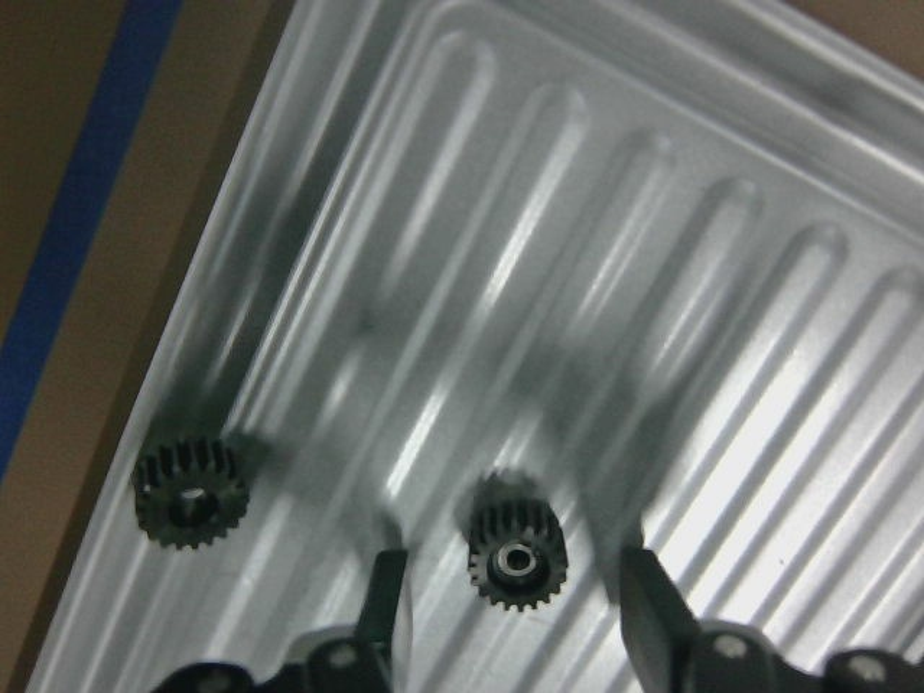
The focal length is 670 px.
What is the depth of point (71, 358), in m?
0.148
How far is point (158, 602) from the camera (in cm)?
15.9
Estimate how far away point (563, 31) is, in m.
0.129
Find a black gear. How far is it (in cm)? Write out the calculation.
Location: (191, 491)
Edge pixels: (178, 444), (201, 542)
Span in the image = √((201 − 178)² + (542 − 444)²) = 101 px
Actual span ≈ 2.1 cm
Depth = focal length × actual span / span in the image = 670 × 2.1 / 101 = 13.9 cm
